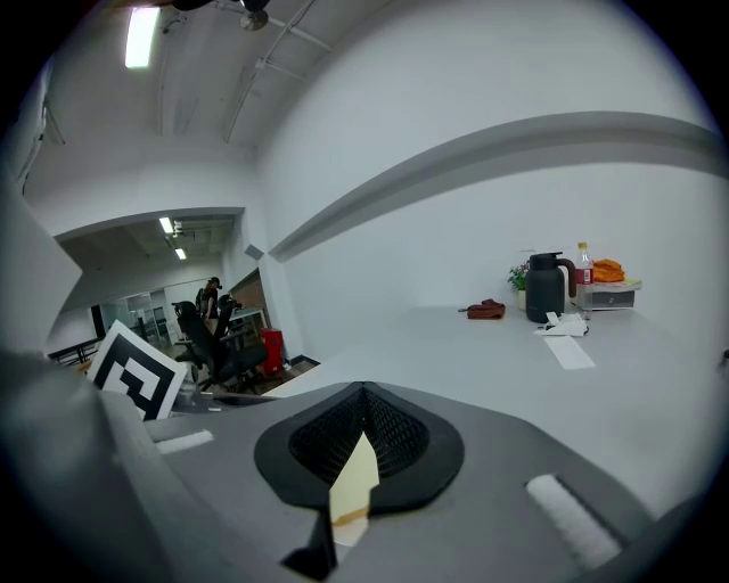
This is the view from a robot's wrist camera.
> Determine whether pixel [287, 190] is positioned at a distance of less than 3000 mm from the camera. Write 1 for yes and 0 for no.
1
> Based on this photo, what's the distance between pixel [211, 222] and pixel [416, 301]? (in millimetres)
Estimated: 4312 mm.
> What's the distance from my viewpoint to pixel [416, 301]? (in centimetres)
I'd estimate 94.3 cm.
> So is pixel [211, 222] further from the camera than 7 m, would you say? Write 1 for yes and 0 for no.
0
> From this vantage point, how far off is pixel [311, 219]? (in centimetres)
118.4 cm or so.
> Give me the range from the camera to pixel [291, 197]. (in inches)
I'd say 51.2 in.
